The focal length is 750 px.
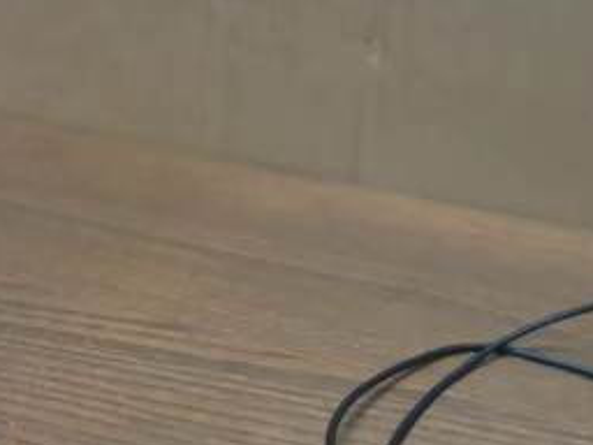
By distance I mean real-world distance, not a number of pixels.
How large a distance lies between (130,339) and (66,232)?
5.62 inches

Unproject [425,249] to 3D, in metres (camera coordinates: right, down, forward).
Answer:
(0.098, 0.020, 0.563)

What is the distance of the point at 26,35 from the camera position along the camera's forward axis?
0.73m

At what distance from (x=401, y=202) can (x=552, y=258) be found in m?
0.14

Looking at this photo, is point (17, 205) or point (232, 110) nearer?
point (17, 205)

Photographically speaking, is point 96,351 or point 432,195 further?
point 432,195

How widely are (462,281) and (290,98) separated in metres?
0.24

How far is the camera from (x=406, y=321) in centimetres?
47.7

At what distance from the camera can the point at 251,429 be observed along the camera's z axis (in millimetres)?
380

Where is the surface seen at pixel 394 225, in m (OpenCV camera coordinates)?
(0.079, 0.003, 0.596)

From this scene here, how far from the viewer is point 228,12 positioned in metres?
0.65

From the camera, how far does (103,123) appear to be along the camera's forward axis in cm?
73.9

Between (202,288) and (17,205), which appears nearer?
(202,288)

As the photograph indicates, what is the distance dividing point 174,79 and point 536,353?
0.41m

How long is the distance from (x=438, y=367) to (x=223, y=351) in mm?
124

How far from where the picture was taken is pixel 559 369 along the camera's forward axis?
436 mm

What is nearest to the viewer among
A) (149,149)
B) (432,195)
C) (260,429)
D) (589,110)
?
(260,429)

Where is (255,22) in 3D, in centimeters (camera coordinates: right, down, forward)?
(-3.3, -17.2, 64.6)

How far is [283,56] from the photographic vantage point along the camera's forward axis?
0.65m

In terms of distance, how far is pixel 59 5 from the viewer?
0.71 metres

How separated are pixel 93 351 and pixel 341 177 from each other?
30.8 centimetres

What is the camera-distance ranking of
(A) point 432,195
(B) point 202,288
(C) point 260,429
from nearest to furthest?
(C) point 260,429 → (B) point 202,288 → (A) point 432,195

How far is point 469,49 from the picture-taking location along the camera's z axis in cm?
59.1
